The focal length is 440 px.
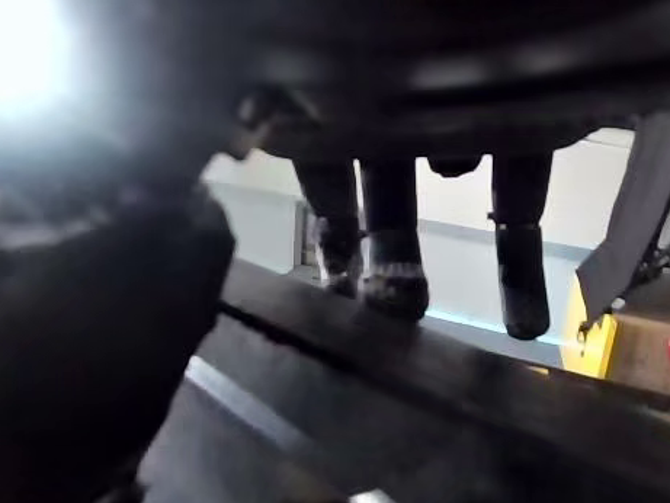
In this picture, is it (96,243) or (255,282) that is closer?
(96,243)

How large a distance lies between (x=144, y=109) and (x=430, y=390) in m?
0.051

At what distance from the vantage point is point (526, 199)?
4.85 inches

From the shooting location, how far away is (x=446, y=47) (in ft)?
0.161

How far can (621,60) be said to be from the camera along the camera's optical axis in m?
0.049

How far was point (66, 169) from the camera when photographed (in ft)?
0.170

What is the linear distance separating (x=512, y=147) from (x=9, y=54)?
6.6 centimetres

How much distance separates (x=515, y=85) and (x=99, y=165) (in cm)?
5.0

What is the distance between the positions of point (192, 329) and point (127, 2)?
0.126ft

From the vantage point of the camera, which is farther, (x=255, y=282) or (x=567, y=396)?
(x=255, y=282)

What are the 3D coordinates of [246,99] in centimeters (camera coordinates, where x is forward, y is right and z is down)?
(5.8, -1.1, -1.9)

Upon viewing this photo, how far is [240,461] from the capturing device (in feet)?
0.212

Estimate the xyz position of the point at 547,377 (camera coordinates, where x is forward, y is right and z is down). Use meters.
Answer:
(0.066, 0.034, 0.020)

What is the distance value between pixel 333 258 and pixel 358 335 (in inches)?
2.29

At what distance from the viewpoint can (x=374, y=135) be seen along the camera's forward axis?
6.6 centimetres

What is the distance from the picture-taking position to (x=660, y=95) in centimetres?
5.3

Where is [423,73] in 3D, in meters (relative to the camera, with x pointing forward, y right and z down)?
(0.052, 0.011, -0.021)

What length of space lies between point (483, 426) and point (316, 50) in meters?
0.051

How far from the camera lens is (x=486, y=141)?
0.067m

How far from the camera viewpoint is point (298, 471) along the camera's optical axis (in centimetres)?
6.1
